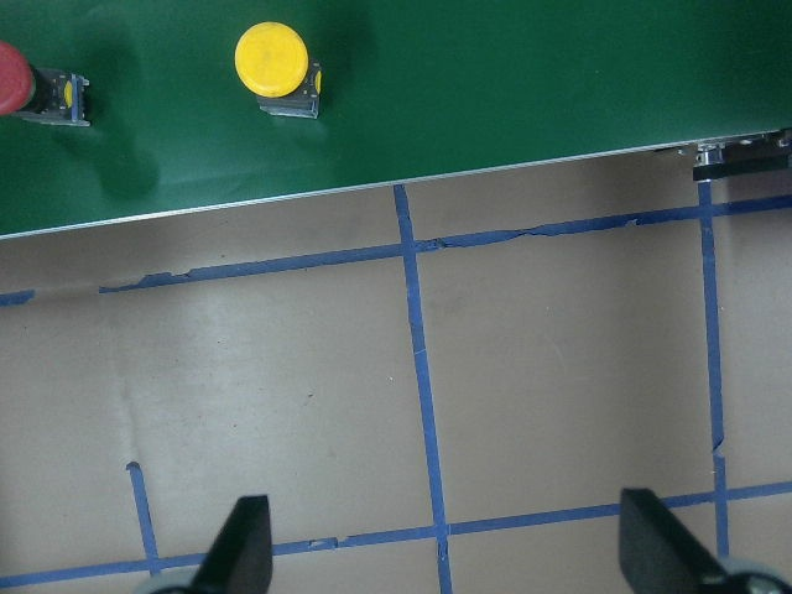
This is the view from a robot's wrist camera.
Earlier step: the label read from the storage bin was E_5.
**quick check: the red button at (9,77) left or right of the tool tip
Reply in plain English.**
Going by the photo, left.

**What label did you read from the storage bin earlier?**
It was E_5.

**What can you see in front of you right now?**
I see a beige surface marked with lines of tape, a green panel with two round-topped button-like parts along the top, and my dark gripper fingers at the bottom edge.

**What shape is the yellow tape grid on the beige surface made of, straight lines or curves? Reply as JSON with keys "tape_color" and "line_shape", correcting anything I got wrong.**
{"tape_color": "blue, not yellow", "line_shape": "straight lines"}

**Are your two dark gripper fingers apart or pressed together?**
They are apart, with a wide gap between them.

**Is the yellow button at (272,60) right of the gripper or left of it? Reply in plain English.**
I'd say left.

